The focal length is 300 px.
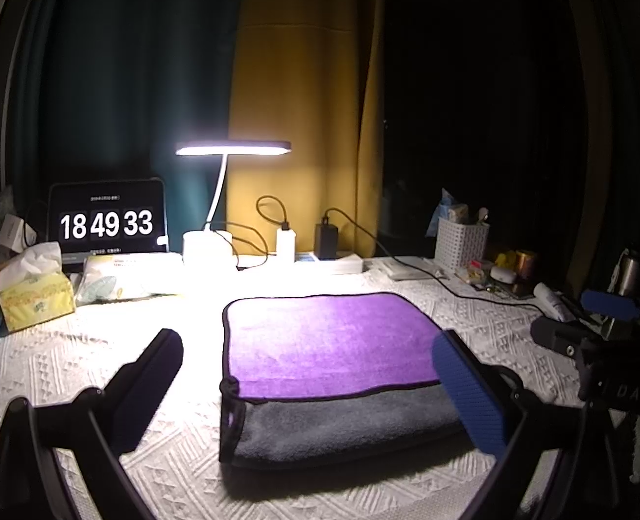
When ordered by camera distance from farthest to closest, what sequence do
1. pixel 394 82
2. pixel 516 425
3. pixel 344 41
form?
pixel 394 82 > pixel 344 41 > pixel 516 425

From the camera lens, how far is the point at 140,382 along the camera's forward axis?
73mm

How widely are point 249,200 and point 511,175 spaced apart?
731mm

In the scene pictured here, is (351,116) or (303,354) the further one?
(351,116)

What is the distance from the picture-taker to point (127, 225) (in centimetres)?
47.0

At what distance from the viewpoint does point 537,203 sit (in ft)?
2.526

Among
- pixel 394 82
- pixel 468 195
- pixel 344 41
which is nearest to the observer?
pixel 344 41

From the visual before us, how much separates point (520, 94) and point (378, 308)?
81.8 centimetres

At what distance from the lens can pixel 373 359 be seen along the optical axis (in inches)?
13.21

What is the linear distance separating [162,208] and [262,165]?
0.696ft

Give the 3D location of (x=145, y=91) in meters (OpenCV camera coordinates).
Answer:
(-0.331, -0.320, 0.436)

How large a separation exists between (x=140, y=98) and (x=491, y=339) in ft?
2.406

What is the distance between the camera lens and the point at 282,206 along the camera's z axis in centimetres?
56.7

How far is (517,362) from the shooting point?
1.059 ft

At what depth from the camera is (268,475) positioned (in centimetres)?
18.4

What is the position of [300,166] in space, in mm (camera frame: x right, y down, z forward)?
(-36, -182, 567)

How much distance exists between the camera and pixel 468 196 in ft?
2.295

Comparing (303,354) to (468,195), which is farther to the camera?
(468,195)

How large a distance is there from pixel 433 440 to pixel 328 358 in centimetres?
15.5

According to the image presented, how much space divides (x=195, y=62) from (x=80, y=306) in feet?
1.540

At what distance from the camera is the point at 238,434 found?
0.635 feet

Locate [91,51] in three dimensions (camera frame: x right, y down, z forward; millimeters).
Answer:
(-454, -417, 356)

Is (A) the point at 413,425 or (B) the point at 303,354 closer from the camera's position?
(A) the point at 413,425
